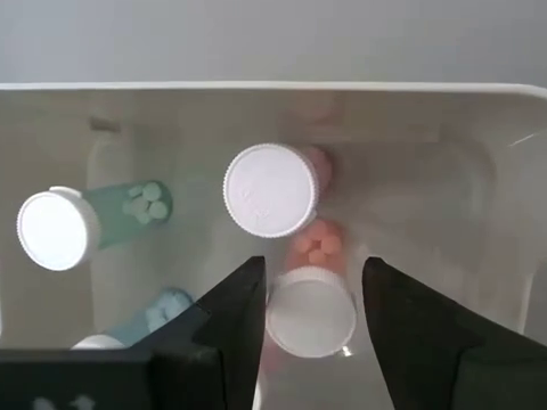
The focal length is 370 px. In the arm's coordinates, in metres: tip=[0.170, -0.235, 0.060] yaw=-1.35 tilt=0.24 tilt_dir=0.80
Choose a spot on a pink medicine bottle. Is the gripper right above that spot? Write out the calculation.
Pink medicine bottle: at (308, 309)
Spot straight below the gripper: (315, 272)
Gap right in the image ≈ -0.002 m
Gap up in the image ≈ -0.008 m
Image right, in the arm's axes = (cos(yaw), sin(yaw)) = (cos(-1.35), sin(-1.35)) = (0.219, -0.976)
Image up, in the arm's axes = (-sin(yaw), cos(yaw)) = (0.976, 0.219)
Move = gap right · image right + gap up · image up = -0.002 · (0.219, -0.976) + (-0.008) · (0.976, 0.219) = (-0.008, 0.000) m
New position = tip + move = (0.170, -0.235) + (-0.008, 0.000) = (0.162, -0.235) m
Length of the move = √((-0.008)² + 0.000²) = 0.008 m
Lined up (within 0.02 m)? 0.008 < 0.02, so yes
